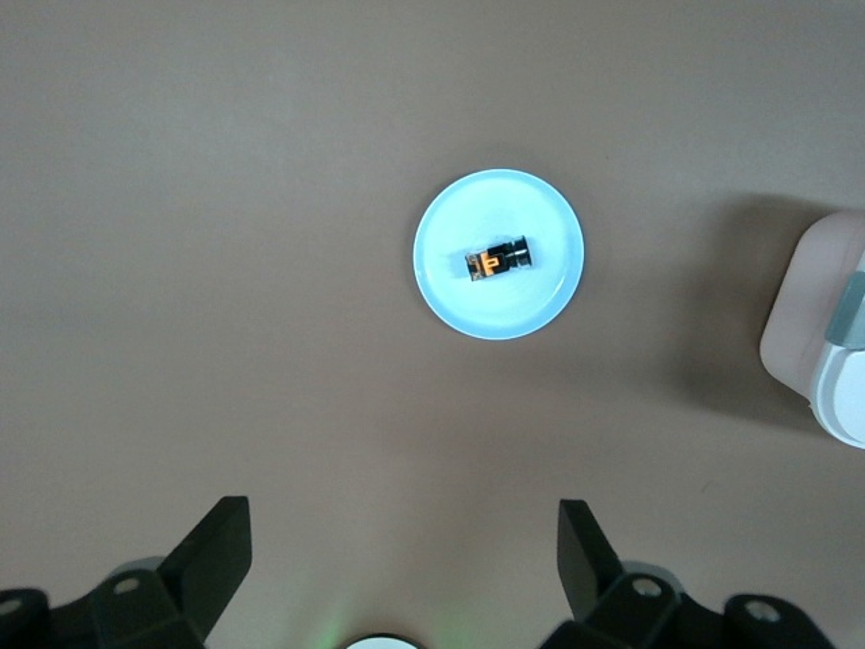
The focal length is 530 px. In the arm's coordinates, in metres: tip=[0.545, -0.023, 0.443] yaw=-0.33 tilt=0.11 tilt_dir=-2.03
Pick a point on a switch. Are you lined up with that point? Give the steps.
Switch: at (496, 260)
Where the gripper would land: (432, 310)
Error right in the image ≈ 0.068 m
Error up in the image ≈ 0.056 m
Image right, in the arm's axes = (cos(yaw), sin(yaw)) = (cos(-0.33), sin(-0.33)) = (0.946, -0.324)
Image up, in the arm's axes = (-sin(yaw), cos(yaw)) = (0.324, 0.946)
Move = error right × image right + error up × image up = 0.068 × (0.946, -0.324) + 0.056 × (0.324, 0.946) = (0.082, 0.031) m
Goal = tip + move = (0.545, -0.023) + (0.082, 0.031) = (0.627, 0.008) m
Distance to move = √(0.082² + 0.031²) = 0.088 m
Lined up (within 0.02 m)? 0.088 ≥ 0.02, so no
